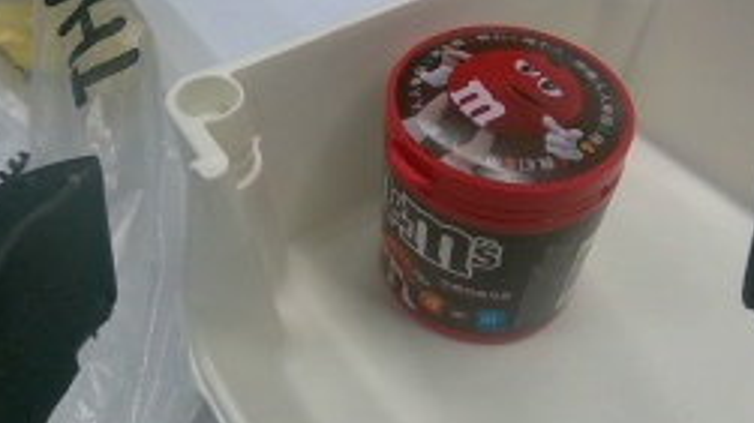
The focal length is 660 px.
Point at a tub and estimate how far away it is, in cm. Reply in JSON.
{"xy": [506, 178], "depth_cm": 15.1}
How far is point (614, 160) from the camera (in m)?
0.156
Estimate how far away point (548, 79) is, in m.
0.172
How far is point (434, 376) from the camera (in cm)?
19.3
